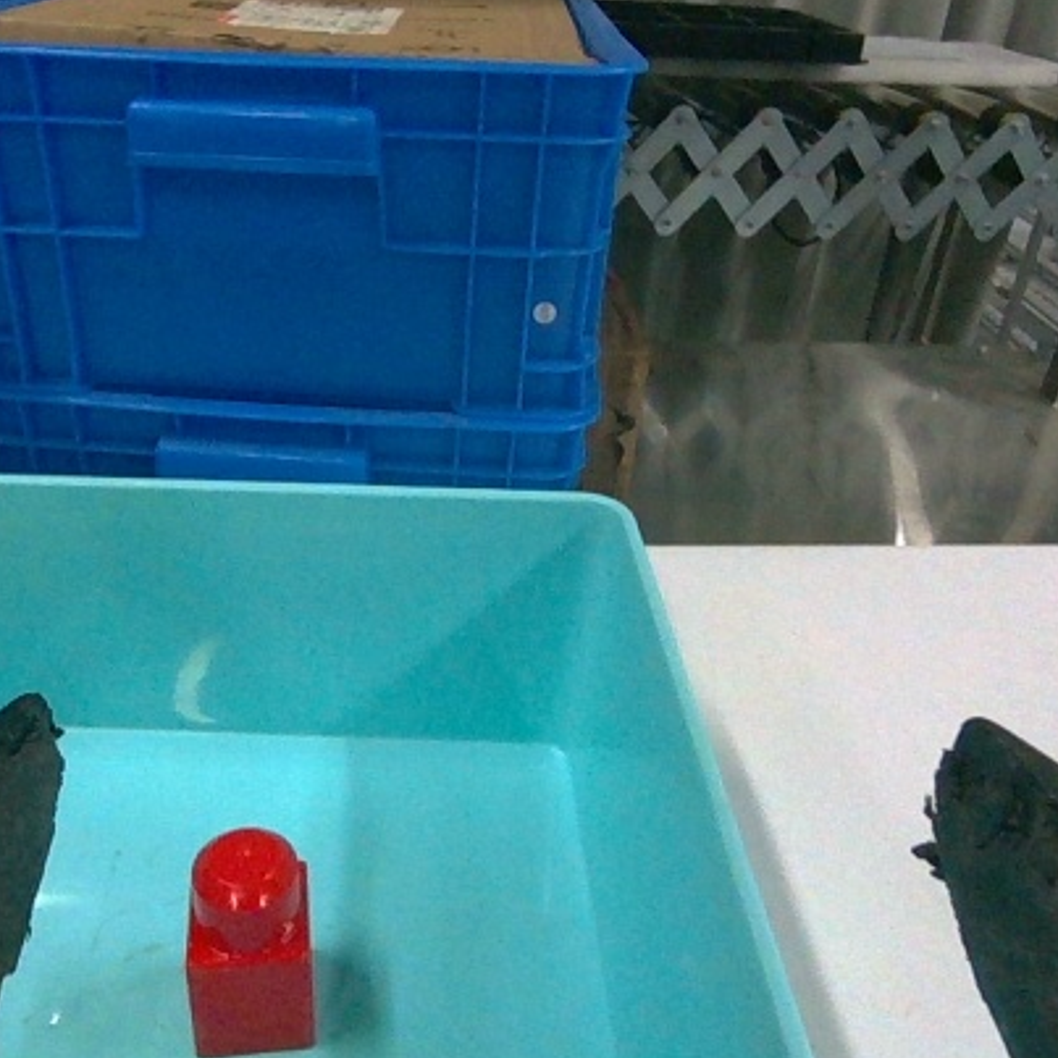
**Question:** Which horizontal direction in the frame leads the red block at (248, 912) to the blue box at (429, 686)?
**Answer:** right

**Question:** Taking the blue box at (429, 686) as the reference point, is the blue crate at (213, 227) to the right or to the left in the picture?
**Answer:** left

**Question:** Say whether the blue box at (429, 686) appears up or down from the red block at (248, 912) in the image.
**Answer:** up

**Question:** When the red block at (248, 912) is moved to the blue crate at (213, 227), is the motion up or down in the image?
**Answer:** up

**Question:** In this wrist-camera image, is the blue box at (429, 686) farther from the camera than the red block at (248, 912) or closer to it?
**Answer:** farther

